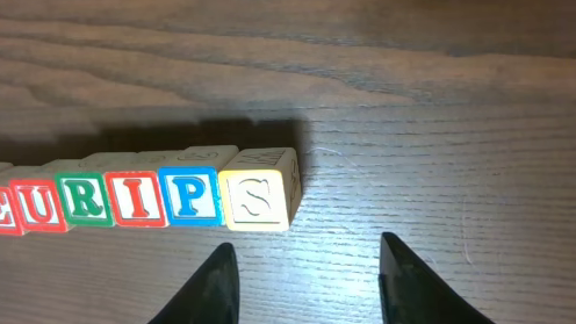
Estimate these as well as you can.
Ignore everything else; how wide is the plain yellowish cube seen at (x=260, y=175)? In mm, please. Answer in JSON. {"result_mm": 40}
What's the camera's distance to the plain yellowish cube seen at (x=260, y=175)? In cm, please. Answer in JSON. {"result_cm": 16.4}
